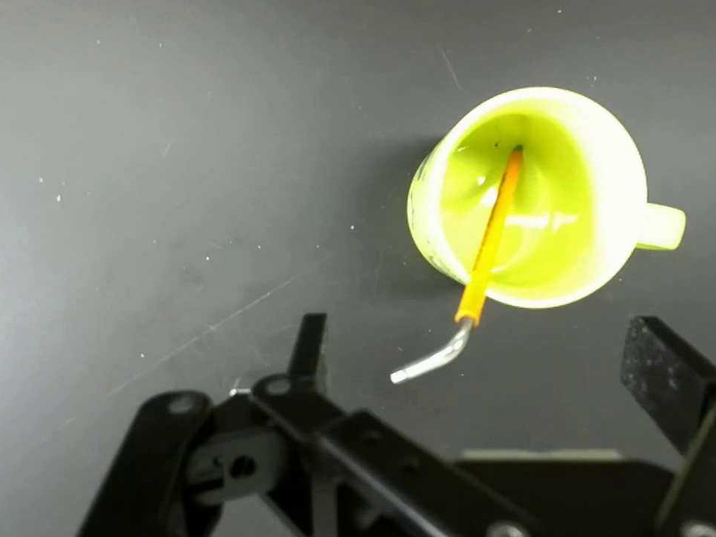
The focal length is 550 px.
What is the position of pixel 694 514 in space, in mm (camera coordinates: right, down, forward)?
(45, 33, 71)

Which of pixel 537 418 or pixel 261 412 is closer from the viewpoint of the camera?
pixel 261 412

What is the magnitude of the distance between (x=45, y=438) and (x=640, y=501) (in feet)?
1.075

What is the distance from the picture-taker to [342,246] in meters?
0.309

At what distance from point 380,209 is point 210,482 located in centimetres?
21.6

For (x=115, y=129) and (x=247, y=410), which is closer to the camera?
(x=247, y=410)

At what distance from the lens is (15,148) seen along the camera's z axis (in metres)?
0.303

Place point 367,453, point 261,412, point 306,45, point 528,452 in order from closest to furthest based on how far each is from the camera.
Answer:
point 367,453
point 261,412
point 306,45
point 528,452

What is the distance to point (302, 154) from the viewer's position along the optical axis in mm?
305

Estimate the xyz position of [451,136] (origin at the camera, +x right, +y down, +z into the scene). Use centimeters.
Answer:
(3.6, -5.0, 20.8)

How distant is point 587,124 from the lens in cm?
21.4

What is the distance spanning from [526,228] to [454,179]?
0.049 metres

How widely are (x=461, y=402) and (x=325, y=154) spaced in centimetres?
16.3

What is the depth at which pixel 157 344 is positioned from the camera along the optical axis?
0.313 meters

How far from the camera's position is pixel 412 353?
0.315 m

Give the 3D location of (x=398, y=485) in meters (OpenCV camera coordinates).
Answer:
(0.006, 0.032, 0.080)

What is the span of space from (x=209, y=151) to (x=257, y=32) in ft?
0.227

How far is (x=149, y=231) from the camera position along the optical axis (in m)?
0.307

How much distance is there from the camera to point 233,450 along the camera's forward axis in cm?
11.1

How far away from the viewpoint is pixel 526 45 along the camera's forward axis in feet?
0.993

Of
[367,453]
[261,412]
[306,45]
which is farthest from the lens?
[306,45]

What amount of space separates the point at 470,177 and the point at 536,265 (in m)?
0.063

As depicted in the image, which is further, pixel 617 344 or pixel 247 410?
pixel 617 344
